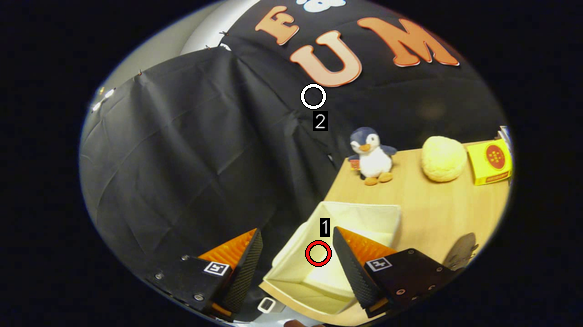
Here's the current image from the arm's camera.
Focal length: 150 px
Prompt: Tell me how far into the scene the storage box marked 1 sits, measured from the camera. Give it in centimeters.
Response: 34.1cm

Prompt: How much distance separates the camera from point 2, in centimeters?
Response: 74.7cm

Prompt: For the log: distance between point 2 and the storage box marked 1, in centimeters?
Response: 83.8cm

